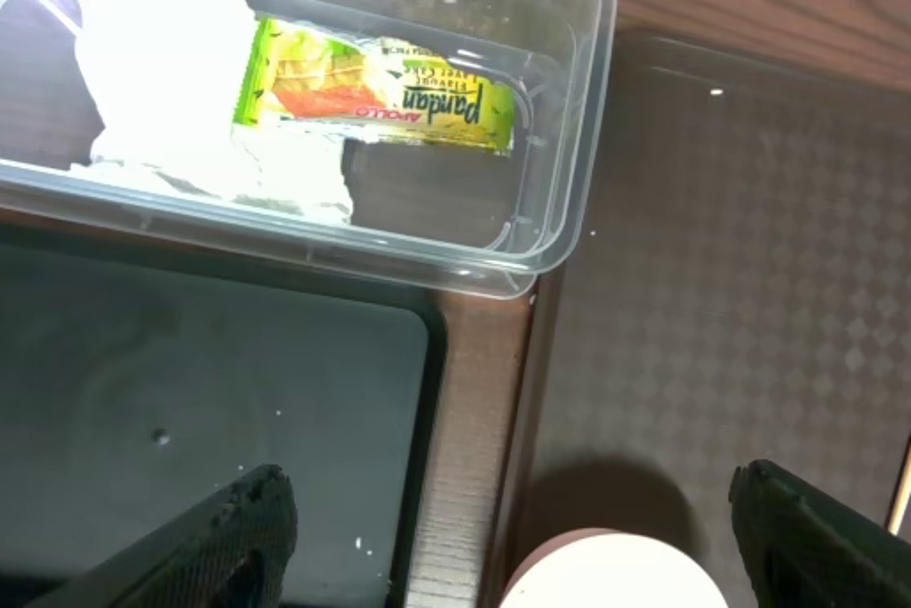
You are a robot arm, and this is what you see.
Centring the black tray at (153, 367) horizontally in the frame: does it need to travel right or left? right
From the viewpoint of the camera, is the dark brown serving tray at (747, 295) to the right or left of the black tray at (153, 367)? right
